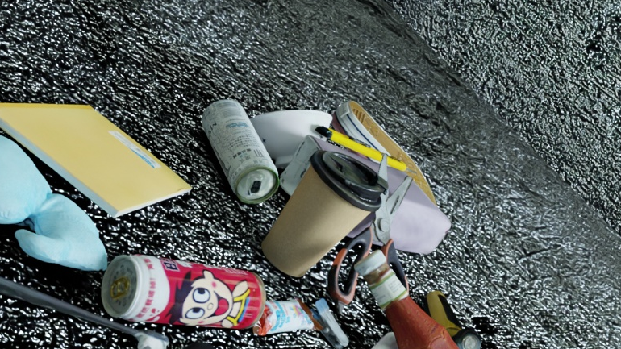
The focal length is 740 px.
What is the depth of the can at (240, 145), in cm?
91.5
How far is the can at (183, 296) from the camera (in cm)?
62.4
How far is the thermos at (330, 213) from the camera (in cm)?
81.6
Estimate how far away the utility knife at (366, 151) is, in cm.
102.6
